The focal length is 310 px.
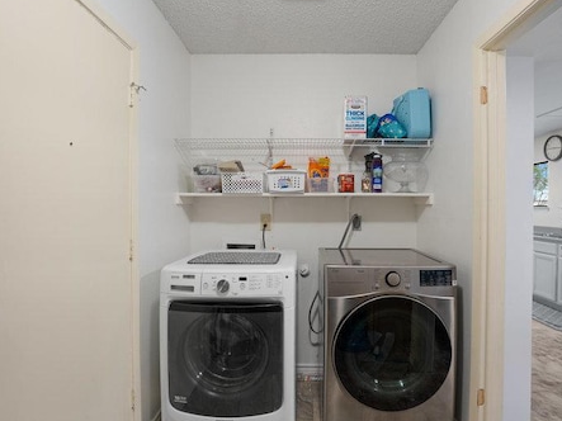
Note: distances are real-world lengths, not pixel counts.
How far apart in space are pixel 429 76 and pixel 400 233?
112 cm

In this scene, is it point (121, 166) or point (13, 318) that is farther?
point (121, 166)

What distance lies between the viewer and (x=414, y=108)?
189cm

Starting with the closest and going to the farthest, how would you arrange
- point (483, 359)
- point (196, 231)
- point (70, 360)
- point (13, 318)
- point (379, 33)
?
point (13, 318) → point (70, 360) → point (483, 359) → point (379, 33) → point (196, 231)

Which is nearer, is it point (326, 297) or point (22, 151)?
point (22, 151)

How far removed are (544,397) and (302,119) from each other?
2559mm

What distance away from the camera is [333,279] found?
1.53 m

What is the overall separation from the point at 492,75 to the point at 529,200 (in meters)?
0.69

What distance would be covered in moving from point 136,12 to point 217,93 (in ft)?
2.55

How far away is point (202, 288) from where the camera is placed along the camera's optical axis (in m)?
1.53

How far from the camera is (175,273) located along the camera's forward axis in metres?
1.57

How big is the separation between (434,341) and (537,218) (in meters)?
4.28

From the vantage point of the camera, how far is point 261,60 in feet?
7.49

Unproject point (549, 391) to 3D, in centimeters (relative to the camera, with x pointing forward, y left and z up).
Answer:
(203, -190, -127)

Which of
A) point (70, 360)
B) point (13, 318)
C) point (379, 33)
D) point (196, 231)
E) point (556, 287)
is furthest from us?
point (556, 287)

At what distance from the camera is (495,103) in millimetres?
1386

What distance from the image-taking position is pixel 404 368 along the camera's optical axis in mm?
1536

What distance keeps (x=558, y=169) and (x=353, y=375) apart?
14.9 ft

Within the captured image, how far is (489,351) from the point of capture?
4.60ft

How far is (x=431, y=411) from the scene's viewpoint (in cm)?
151

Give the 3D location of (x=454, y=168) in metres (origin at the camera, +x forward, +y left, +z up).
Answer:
(1.65, -0.99, 0.24)

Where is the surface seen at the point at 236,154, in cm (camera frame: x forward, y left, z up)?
(229, 32, 42)

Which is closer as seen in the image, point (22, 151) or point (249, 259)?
point (22, 151)
